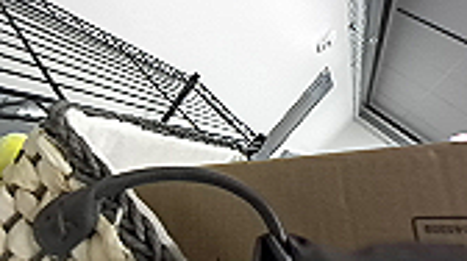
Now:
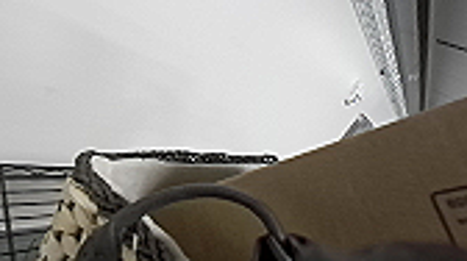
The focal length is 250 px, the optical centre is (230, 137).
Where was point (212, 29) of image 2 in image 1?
out of view
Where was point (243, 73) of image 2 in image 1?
out of view
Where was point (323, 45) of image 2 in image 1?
out of view
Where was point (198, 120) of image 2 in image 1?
[182, 22]
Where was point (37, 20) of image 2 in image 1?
out of view
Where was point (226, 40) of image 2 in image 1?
out of view
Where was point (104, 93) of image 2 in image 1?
out of view
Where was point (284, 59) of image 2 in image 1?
out of view
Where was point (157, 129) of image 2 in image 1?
[139, 18]
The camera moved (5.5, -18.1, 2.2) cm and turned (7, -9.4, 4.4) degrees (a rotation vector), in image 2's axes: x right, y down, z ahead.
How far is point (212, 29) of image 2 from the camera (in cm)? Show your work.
In image 1: out of view, so can't triangulate
Depth by eye ≈ 63.2 cm
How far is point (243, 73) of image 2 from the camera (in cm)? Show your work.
In image 1: out of view, so can't triangulate
Depth by eye ≈ 75.3 cm
